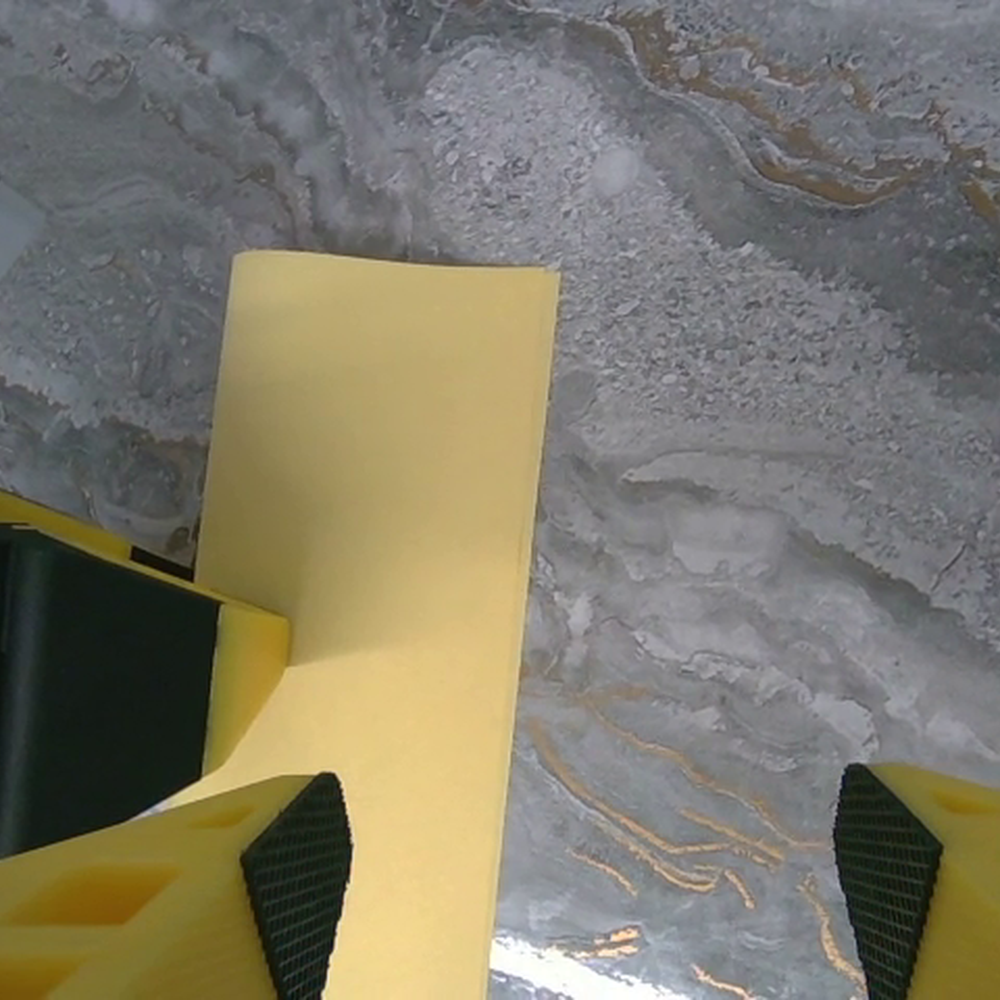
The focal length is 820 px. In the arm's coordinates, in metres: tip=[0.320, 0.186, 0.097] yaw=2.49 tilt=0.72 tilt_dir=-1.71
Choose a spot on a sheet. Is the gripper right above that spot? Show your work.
Sheet: pixel (382, 521)
Going straight down, the gripper lands at: (747, 729)
Error right in the image ≈ -0.091 m
Error up in the image ≈ 0.050 m
Image right, in the arm's axes = (cos(yaw), sin(yaw)) = (cos(2.49), sin(2.49)) = (-0.795, 0.606)
Image up, in the arm's axes = (-sin(yaw), cos(yaw)) = (-0.606, -0.795)
Move = error right * image right + error up * image up = -0.091 * (-0.795, 0.606) + 0.050 * (-0.606, -0.795) = (0.042, -0.095) m
Goal = tip + move = (0.320, 0.186) + (0.042, -0.095) = (0.362, 0.091) m
Distance to move = sqrt(0.042^2 + (-0.095)^2) = 0.104 m
Lined up (within 0.02 m)? 0.104 >= 0.02, so no
